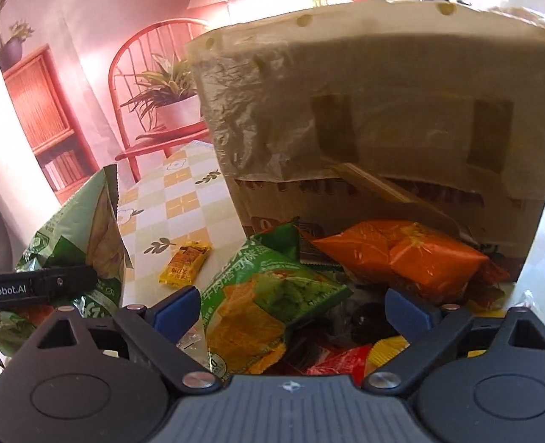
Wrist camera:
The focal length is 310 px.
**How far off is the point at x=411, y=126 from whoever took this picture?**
About 7.0 inches.

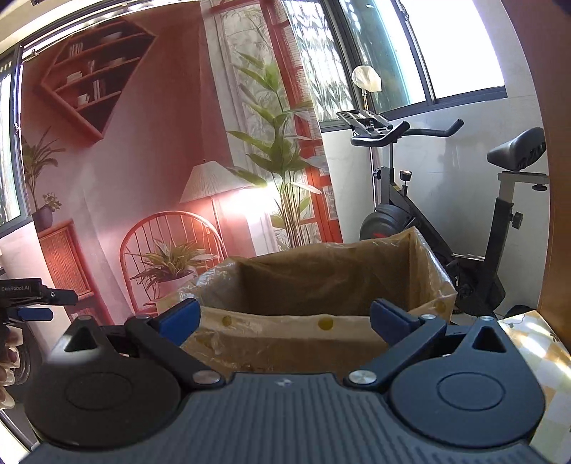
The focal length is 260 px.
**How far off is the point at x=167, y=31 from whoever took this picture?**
About 29.3 inches.

